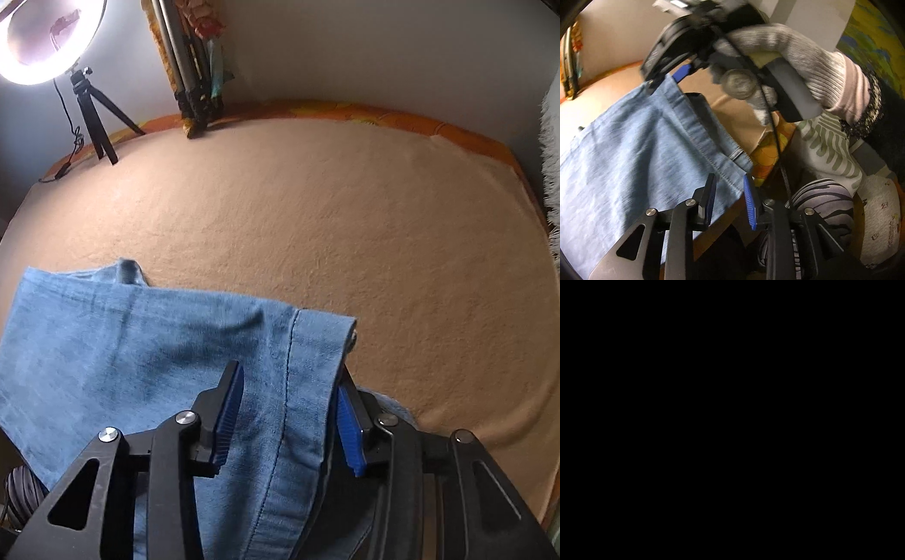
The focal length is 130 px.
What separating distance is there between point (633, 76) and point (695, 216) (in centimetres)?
42.4

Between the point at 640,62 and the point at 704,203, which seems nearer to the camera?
the point at 704,203

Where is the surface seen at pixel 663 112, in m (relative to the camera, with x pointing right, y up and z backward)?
(-0.095, 0.043, -0.167)

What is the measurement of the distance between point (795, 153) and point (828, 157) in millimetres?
110

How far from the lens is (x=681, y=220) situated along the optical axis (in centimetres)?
6.0

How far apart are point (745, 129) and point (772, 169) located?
0.095 metres

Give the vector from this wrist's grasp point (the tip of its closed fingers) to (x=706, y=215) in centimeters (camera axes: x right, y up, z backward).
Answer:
(-1.4, -0.9, 5.9)

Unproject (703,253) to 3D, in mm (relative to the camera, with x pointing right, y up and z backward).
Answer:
(-36, -145, -126)

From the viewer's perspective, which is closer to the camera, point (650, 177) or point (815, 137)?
point (650, 177)

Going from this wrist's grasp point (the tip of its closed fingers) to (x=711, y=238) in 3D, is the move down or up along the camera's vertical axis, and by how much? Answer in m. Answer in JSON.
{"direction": "down", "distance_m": 0.081}

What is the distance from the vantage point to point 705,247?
11.9 cm

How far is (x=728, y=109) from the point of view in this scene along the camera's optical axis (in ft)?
0.950

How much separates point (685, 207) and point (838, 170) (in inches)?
17.18

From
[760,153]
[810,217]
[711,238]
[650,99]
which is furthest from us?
[760,153]

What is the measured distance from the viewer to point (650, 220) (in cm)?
5.7

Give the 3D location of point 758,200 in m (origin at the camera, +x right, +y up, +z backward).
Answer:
(0.018, -0.037, -0.078)

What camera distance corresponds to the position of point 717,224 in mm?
143

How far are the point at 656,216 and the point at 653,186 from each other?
7.7 cm

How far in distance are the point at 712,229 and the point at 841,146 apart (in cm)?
59.7

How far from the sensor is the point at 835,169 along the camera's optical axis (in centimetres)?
31.0

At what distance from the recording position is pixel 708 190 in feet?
0.311

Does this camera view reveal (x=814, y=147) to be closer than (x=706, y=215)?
No

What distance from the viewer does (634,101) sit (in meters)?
0.156

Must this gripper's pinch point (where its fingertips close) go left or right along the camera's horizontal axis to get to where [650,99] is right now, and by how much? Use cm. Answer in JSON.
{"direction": "left", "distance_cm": 12.2}

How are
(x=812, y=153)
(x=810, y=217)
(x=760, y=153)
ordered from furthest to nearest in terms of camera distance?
(x=812, y=153) > (x=760, y=153) > (x=810, y=217)

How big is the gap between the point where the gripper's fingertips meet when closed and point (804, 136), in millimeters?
319

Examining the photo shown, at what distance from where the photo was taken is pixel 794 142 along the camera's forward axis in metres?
0.362
